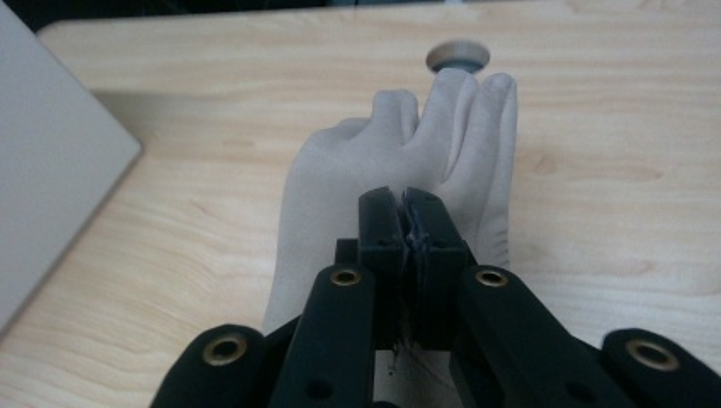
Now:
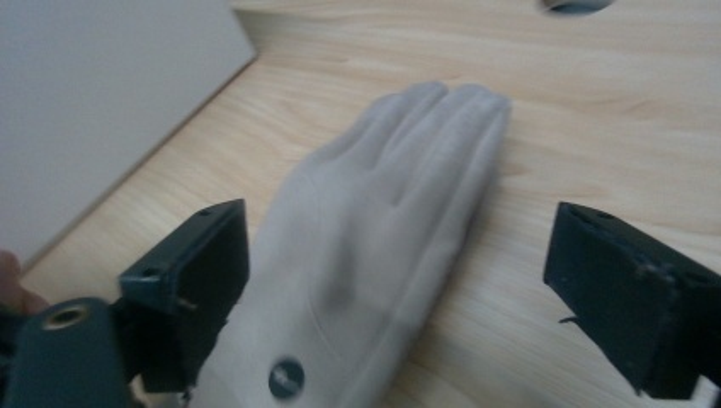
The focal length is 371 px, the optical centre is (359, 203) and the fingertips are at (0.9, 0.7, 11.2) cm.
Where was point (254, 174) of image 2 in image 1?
[183, 300]
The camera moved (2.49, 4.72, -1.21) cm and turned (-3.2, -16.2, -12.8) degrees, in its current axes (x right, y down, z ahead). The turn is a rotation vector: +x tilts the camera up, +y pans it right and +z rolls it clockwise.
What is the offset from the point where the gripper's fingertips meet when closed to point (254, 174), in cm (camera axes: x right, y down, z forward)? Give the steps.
Same point in image 1: (183, 300)
Lens distortion: small
Corrected for the turn = (183, 300) rotated by (3.2, 16.2, 12.8) degrees = (287, 244)
Disparity in y = 244 - 174 = 70 px
Pixels from centre = 244 - 203 = 41 px
Depth = (focal length * move down - pixels from centre * move ahead) / disparity = (371 * 4.72 - 41 * (-1.21)) / 70 = (1751.12 - (-49.61)) / 70 = 1800.73 / 70 = 25.7 cm
Right of the camera = (x - centre x) * depth / focal length = (254 - 359) * 25.7 / 371 = -7.3 cm
Down from the camera = (y - centre y) * depth / focal length = (174 - 203) * 25.7 / 371 = -2.0 cm
Offset = (right, down, depth) - fingertips = (-7.3, -2.0, 25.7) - (0.9, 0.7, 11.2) = (-8.2, -2.7, 14.5) cm
If I closed now, would that point be between the fingertips? no
